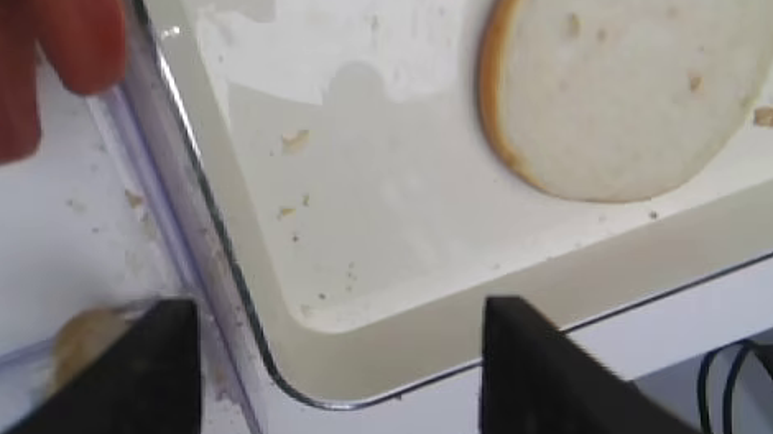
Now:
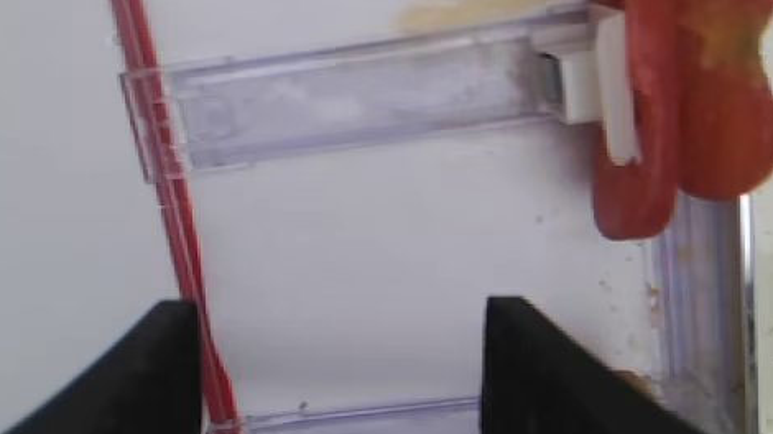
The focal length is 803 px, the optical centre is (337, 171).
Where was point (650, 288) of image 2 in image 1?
[131, 196]
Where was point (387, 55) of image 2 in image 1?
out of view
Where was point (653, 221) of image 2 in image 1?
[2, 139]
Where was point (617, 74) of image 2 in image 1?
out of view
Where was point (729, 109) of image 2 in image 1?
out of view
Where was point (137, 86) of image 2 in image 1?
out of view
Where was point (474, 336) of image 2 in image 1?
out of view
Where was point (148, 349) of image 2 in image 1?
on the gripper
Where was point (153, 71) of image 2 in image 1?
out of view
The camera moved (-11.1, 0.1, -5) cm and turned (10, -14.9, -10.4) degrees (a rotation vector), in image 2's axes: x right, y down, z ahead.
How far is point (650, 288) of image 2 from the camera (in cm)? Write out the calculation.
Same point in image 1: (131, 196)
Lens distortion: small
With the camera's turn undone = (131, 196) rotated by (-10, 14.9, 10.4) degrees = (328, 317)
Parallax in x = 328 − 650 = -322 px
Pixels from centre = 328 − 337 = -9 px
Depth = (focal length × move right − pixels from centre × move ahead) ÷ parallax = (803 × (-11.1) − (-9) × (-5)) ÷ (-322) = (-8913.3 − 45) ÷ (-322) = -8958.3 ÷ (-322) = 27.8 cm
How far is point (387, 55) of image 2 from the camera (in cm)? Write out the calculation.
Same point in image 1: out of view, so can't triangulate
Estimated depth ≈ 26.3 cm
